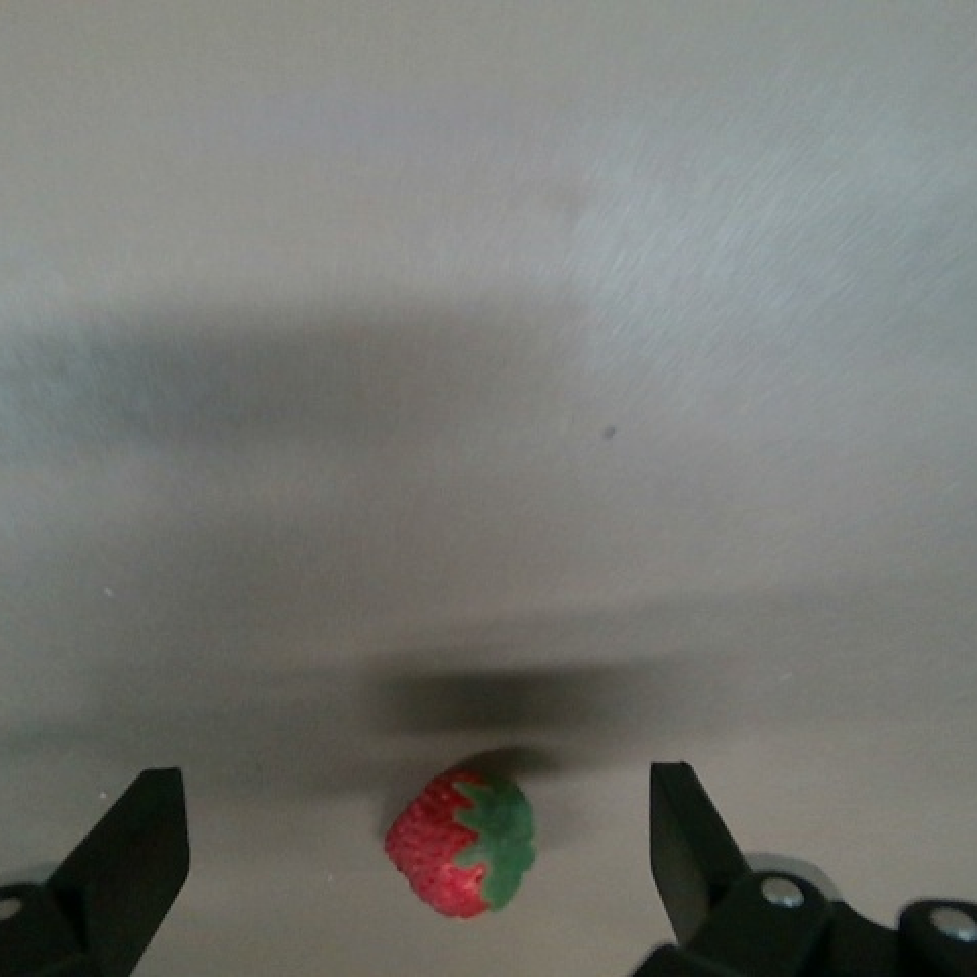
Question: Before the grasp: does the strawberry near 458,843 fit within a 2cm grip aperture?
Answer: no

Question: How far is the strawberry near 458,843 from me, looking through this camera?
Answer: 17.8cm

